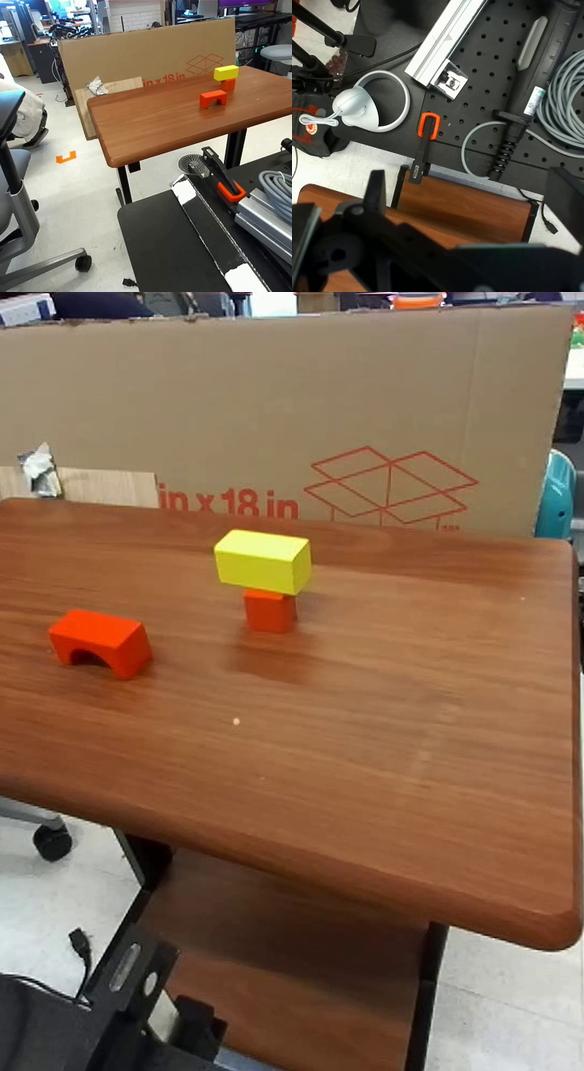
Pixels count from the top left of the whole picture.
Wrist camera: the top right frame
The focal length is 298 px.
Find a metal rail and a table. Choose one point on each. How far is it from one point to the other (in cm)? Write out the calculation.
Metal rail: at (445, 37), depth ≈ 44.6 cm
Table: at (324, 197), depth ≈ 47.1 cm
Gap across the image ≈ 30.9 cm
Depth gap = 47.1 - 44.6 = 2.5 cm
Total distance = sqrt(gap across the image^2 + depth gap^2) = sqrt(30.9^2 + 2.5^2) = 31.0 cm
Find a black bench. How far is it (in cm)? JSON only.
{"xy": [490, 52], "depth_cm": 45.9}
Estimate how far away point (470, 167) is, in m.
0.477
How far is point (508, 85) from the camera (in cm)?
45.7
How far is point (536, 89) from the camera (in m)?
0.413
